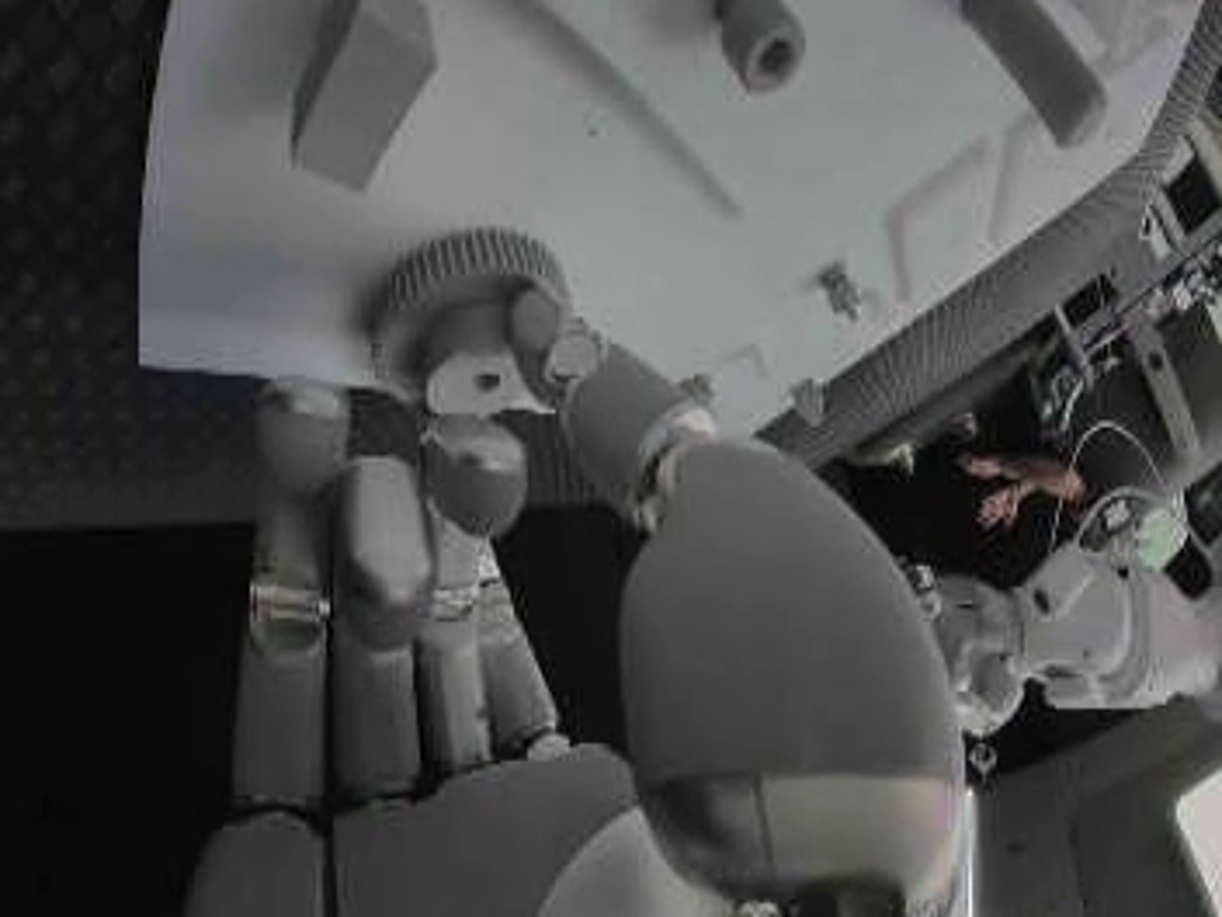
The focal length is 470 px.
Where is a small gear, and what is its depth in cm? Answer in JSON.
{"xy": [477, 265], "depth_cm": 11.1}
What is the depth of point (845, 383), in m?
0.370
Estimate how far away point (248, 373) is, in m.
0.124
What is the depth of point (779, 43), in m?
0.061
